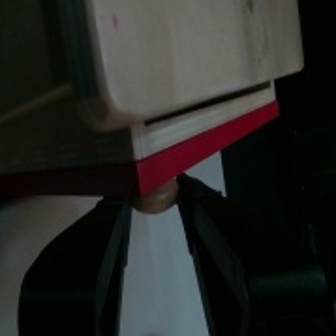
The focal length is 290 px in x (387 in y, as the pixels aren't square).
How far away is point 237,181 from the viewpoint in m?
0.350

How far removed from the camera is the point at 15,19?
0.244 ft

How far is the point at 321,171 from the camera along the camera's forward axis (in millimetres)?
453

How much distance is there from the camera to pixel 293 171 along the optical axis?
45.7cm

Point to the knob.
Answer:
[162, 190]

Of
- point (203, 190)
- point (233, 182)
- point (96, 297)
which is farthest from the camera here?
point (233, 182)

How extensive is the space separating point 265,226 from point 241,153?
10.82 inches

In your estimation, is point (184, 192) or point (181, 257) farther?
point (181, 257)

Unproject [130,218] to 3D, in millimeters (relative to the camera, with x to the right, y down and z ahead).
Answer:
(-19, 19, 144)

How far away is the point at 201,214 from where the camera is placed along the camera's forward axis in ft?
0.355

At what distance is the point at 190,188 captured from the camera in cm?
12.8

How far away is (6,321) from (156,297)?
0.378 ft

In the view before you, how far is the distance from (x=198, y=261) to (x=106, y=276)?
0.048m

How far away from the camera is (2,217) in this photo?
0.138 m

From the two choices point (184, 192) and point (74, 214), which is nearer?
point (184, 192)

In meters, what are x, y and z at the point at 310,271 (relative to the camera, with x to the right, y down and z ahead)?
(0.035, 0.019, 0.077)

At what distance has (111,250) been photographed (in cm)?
9.3
